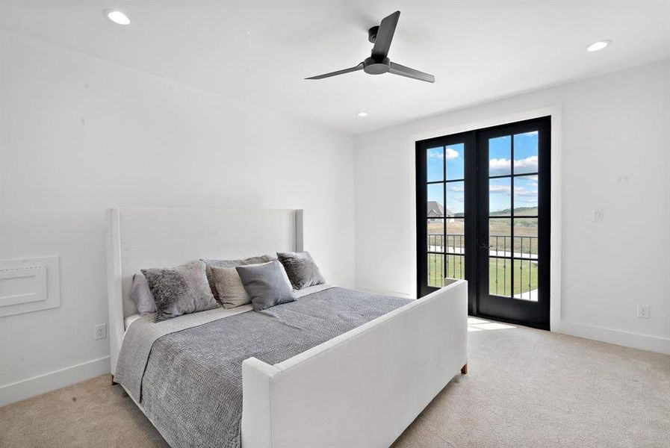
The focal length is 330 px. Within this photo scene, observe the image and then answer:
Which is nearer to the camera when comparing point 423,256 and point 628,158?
point 628,158

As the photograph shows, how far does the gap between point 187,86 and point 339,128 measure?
221 centimetres

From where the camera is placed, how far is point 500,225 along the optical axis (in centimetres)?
379

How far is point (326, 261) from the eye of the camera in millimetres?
4637

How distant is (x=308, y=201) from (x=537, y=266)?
279cm

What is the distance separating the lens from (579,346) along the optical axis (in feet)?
9.91

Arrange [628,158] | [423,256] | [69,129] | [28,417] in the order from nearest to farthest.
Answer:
1. [28,417]
2. [69,129]
3. [628,158]
4. [423,256]

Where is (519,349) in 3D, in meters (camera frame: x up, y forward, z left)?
(-1.15, 3.00, -1.70)

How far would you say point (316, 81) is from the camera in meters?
3.08

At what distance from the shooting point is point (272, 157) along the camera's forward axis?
12.8 ft

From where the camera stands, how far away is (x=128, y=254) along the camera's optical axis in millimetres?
2568

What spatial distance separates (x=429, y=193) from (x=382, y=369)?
3234 millimetres

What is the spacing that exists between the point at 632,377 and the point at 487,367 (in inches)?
40.1

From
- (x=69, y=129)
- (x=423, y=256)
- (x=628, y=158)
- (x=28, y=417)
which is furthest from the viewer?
(x=423, y=256)

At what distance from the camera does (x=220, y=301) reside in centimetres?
268

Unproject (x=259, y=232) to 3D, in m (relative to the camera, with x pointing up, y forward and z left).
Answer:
(-0.09, 3.52, 0.82)

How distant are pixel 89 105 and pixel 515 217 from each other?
166 inches

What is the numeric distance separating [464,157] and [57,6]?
3.92 meters

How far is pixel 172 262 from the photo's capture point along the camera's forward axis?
9.28ft

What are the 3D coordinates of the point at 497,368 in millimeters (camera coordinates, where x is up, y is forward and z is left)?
(-1170, 2637, -1318)

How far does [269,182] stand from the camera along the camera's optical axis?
3.88m

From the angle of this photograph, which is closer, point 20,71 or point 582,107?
point 20,71

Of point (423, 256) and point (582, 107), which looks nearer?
point (582, 107)
